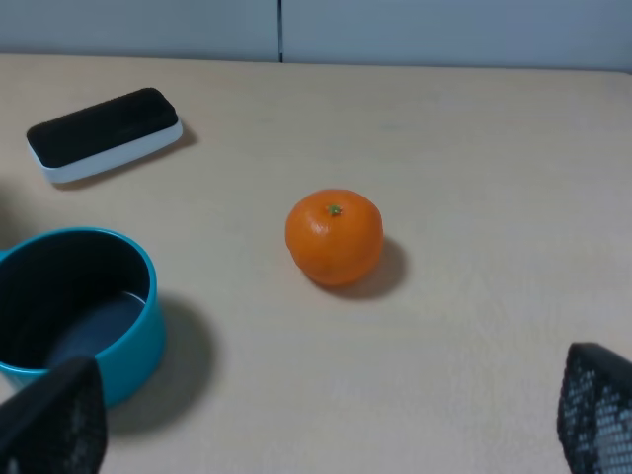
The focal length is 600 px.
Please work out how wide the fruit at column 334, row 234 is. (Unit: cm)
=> Something like 6.6 cm.
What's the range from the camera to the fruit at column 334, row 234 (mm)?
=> It's about 393 mm away.
